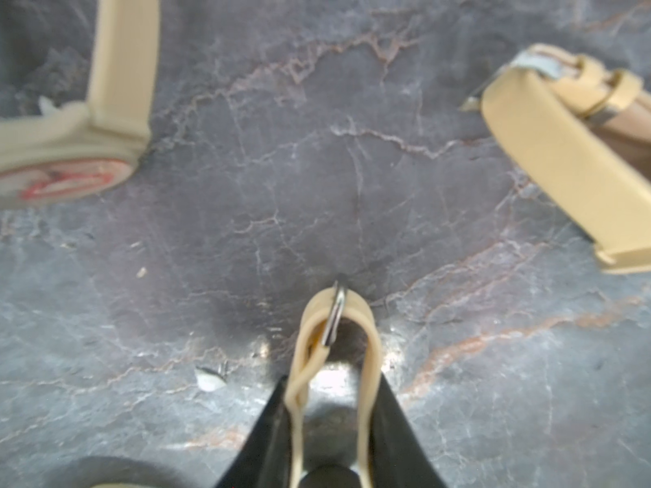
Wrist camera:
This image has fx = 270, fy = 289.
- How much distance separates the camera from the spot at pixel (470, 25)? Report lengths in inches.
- 2.7 in.
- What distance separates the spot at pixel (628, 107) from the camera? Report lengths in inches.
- 2.4 in.
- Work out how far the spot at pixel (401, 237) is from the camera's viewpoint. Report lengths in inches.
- 3.3 in.
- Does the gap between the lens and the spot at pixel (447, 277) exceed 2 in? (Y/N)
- Y.
